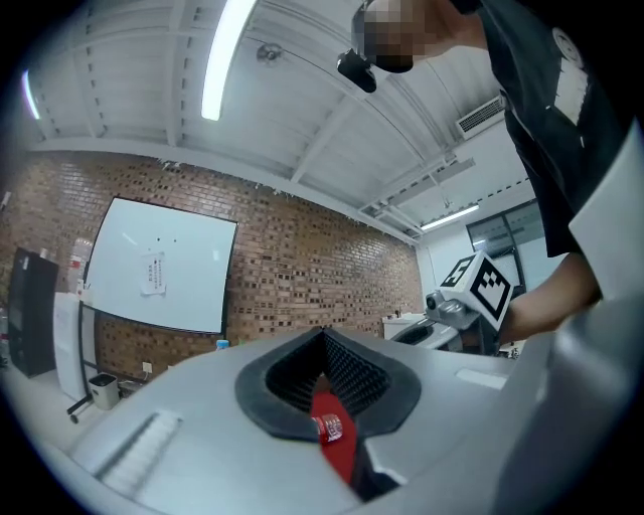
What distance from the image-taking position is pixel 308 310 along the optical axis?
1689mm

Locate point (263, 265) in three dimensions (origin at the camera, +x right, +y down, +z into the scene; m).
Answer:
(-0.626, 0.098, 1.548)

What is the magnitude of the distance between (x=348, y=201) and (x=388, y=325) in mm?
2363

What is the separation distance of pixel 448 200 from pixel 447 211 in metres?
1.00

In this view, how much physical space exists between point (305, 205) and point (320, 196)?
0.34 meters

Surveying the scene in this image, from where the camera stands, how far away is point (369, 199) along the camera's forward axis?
279.3 centimetres

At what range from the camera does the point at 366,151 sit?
5.920 feet

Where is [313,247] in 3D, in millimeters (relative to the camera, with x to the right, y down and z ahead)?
(-114, -104, 1979)

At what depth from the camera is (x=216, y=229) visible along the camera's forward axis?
1.10 metres

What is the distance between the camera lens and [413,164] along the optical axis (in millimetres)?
1921

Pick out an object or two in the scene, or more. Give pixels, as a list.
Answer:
- fallen bottle (328, 427)

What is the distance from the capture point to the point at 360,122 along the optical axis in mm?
1412

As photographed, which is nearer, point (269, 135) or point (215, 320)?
point (215, 320)

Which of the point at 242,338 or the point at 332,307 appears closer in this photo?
the point at 242,338

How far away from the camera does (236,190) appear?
1.59 m

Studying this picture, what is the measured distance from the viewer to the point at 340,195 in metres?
2.70

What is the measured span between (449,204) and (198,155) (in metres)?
4.00

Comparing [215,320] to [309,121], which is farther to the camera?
[309,121]
